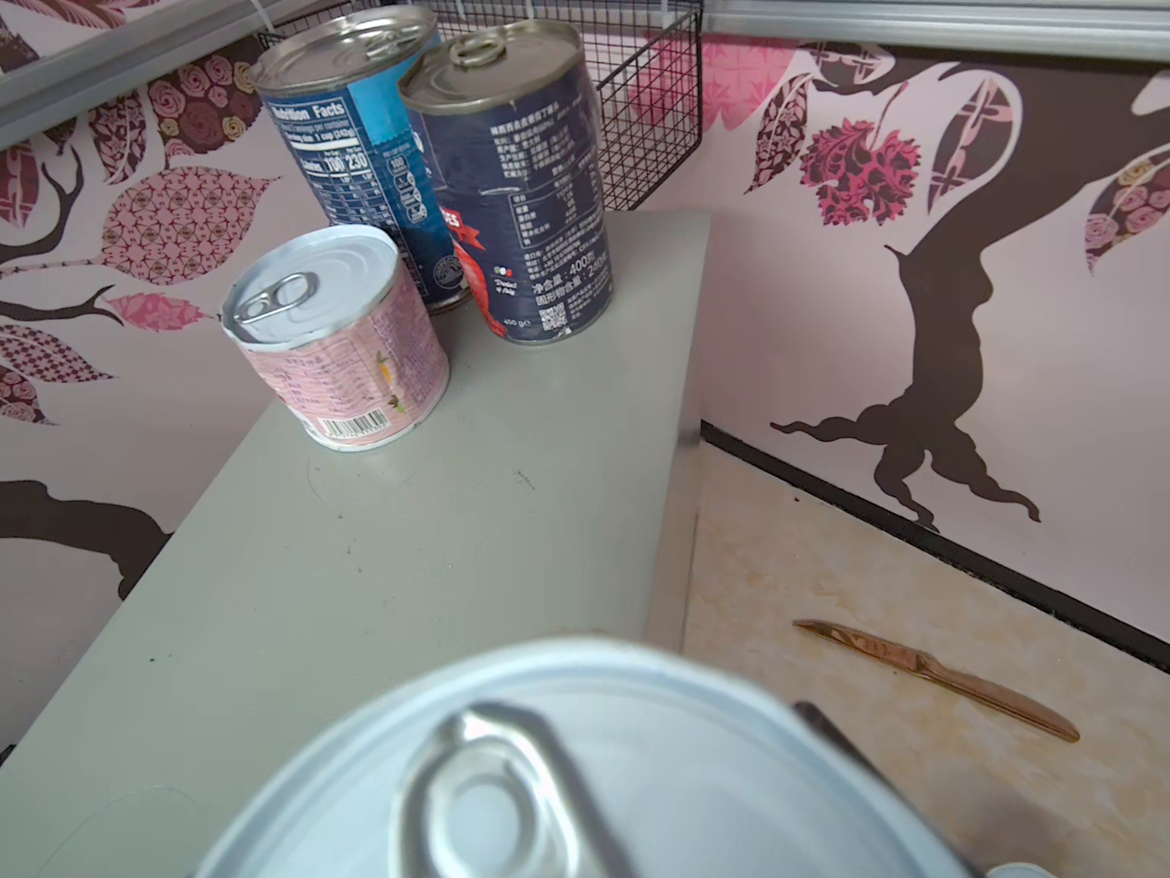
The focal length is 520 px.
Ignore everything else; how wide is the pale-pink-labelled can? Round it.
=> around 0.07 metres
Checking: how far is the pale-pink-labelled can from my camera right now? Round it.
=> around 0.20 metres
